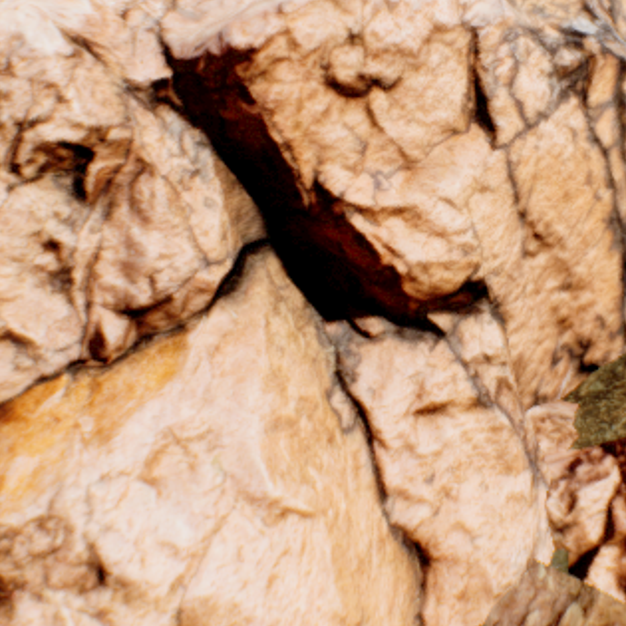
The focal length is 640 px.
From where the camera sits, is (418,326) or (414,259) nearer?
(414,259)

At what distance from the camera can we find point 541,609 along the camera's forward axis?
1601 centimetres

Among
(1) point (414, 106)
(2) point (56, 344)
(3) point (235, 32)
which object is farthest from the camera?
(2) point (56, 344)

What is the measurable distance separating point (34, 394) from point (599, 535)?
1440 centimetres

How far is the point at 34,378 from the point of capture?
1706 cm

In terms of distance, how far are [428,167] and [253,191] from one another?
4697 millimetres

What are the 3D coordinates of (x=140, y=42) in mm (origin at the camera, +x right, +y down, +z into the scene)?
(-4640, -7377, 17404)

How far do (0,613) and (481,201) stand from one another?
12881 mm

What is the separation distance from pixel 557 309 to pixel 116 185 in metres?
13.2

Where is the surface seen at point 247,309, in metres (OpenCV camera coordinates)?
(-1.58, -0.22, 17.35)

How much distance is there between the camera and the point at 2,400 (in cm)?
1677

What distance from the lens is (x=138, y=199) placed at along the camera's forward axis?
15898 millimetres

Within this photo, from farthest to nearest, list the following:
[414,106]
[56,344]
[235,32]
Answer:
[56,344], [414,106], [235,32]

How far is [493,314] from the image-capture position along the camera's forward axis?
17.8m

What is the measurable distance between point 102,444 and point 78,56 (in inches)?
358

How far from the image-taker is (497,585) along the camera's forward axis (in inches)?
660

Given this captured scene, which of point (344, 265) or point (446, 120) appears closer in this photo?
point (446, 120)

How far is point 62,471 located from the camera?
1470 centimetres

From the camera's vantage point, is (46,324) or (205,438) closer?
(205,438)

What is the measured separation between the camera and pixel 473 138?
16.0 m

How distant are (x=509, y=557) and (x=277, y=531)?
6.19 metres

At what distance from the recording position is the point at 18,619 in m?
13.8

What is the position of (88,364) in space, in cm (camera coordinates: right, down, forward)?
(-508, 102, 1673)
